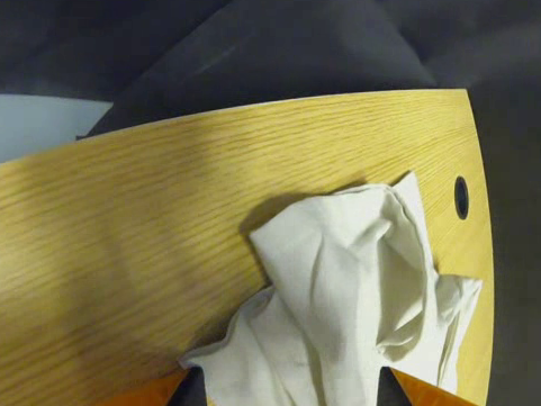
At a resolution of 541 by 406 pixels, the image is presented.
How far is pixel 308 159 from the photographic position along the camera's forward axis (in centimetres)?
19.7

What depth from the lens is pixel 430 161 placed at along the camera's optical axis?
316 mm

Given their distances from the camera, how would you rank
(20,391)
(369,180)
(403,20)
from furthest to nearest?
1. (403,20)
2. (369,180)
3. (20,391)

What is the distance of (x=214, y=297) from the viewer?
0.496 ft

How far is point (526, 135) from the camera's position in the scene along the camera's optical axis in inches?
15.25

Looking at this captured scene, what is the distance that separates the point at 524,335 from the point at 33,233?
0.707m

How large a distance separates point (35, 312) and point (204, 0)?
41.0 centimetres

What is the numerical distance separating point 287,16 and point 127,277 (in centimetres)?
38.8

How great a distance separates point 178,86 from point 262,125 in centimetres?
34.8

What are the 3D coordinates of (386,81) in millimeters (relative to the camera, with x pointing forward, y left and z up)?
(439, -151, 188)

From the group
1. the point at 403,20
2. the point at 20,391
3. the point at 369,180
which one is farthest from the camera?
the point at 403,20

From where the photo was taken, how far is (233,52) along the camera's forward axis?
42.6 cm

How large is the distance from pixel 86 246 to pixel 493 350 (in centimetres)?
72.9

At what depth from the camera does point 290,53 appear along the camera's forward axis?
420 mm

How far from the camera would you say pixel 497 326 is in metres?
0.527

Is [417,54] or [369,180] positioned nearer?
[369,180]

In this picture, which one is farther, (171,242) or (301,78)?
(301,78)

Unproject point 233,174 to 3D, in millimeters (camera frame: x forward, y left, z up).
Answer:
(163, 17, 15)

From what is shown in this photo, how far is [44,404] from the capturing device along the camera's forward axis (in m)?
0.093

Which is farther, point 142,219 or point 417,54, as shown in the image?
point 417,54

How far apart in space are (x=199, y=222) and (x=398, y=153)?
0.187 m

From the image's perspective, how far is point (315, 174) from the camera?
200 millimetres

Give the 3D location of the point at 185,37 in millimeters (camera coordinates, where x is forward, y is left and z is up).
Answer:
(416, 113, 246)
